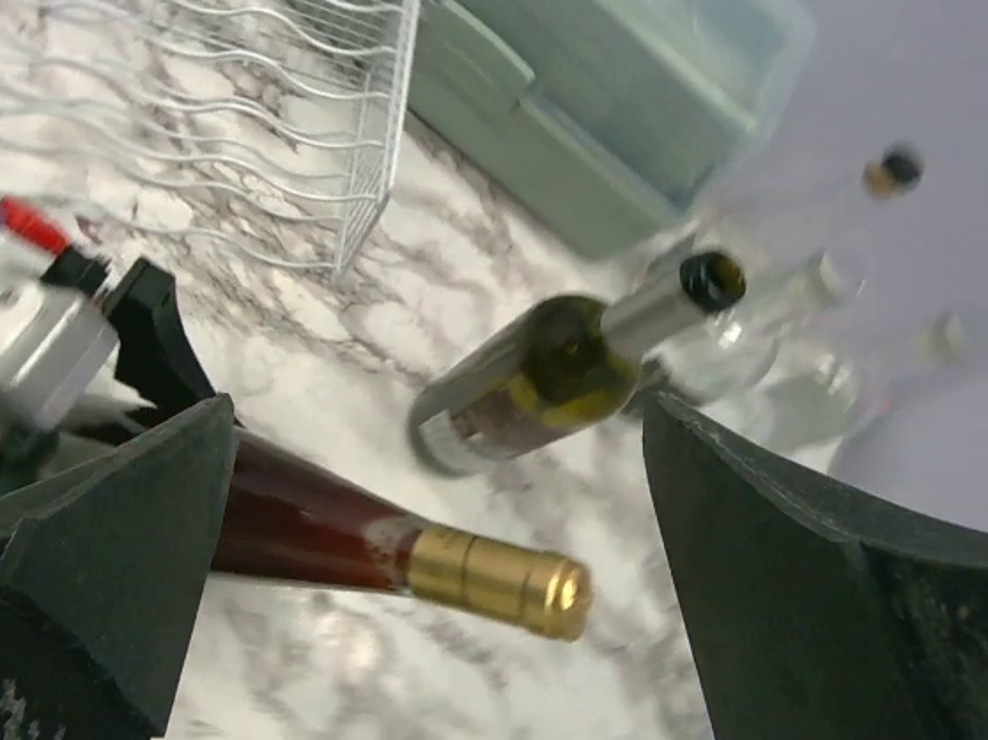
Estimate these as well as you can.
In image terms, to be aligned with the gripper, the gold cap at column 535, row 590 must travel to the left.
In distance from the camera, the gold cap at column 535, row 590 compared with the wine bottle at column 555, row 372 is closer.
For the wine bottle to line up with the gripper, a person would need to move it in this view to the left.
